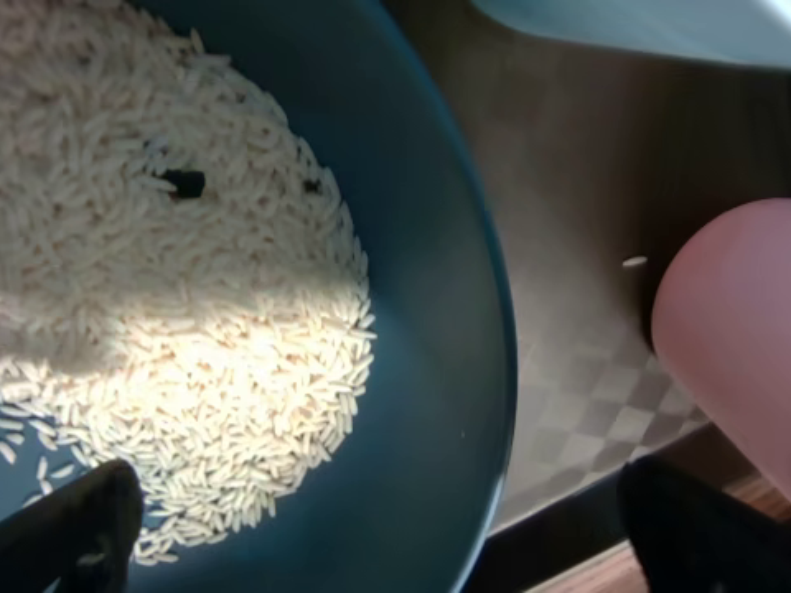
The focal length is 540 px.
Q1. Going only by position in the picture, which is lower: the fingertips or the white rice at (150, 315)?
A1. In the picture, the fingertips appear lower than the white rice at (150, 315).

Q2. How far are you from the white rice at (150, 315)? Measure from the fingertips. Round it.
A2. The gap is 6 centimeters.

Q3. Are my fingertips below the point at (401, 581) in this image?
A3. No.

